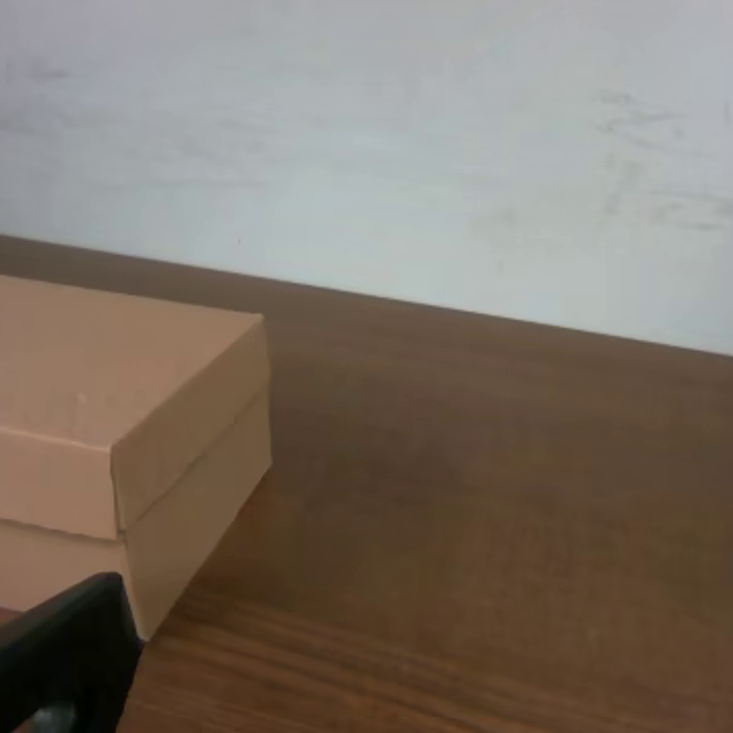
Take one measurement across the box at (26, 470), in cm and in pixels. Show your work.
True span ≈ 16.1 cm
Edge pixels: (5, 605), (56, 286)
Apparent span = √((56 − 5)² + (605 − 286)²) = 323 px
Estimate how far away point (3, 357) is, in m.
0.284
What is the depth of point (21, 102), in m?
0.646
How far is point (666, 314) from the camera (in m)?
0.608
